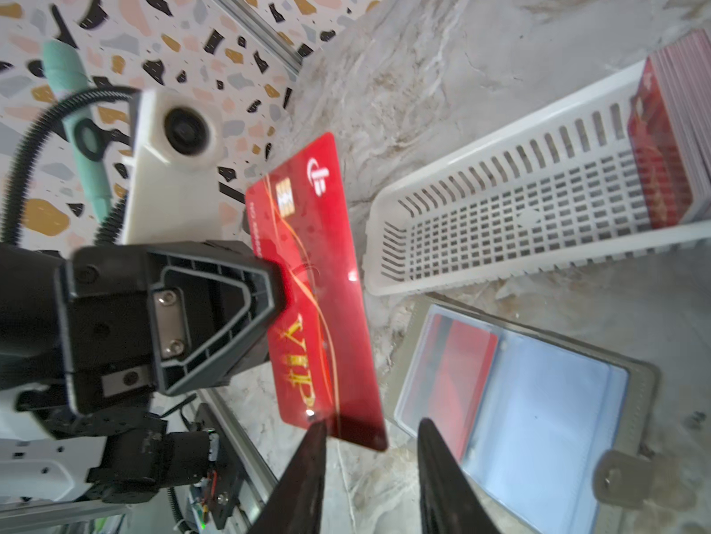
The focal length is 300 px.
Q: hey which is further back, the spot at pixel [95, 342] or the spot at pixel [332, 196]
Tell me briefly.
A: The spot at pixel [95, 342] sits farther back.
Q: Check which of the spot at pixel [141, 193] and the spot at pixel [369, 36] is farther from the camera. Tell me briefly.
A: The spot at pixel [369, 36], by depth.
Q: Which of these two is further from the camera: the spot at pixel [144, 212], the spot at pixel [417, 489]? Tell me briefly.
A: My answer is the spot at pixel [417, 489].
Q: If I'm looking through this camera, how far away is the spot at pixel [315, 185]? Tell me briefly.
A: Around 9.1 cm.
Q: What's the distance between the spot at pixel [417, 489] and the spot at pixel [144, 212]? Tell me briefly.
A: Somewhere around 25.2 cm.
